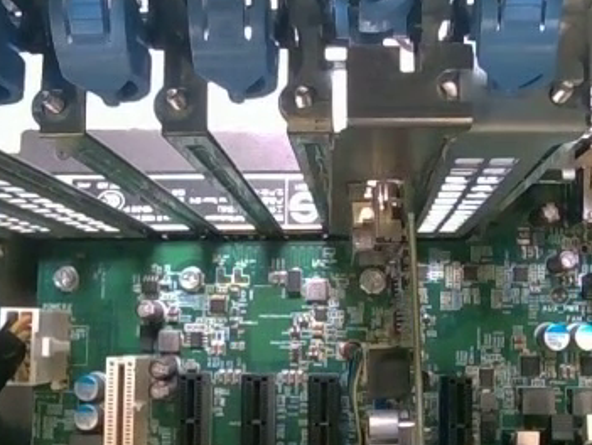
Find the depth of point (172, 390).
206 millimeters
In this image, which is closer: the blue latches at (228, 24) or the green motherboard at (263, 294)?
The blue latches
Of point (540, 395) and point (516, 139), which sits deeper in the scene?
Point (540, 395)
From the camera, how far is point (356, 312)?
211 millimeters
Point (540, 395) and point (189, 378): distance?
110 millimeters
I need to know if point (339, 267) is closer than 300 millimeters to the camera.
Yes
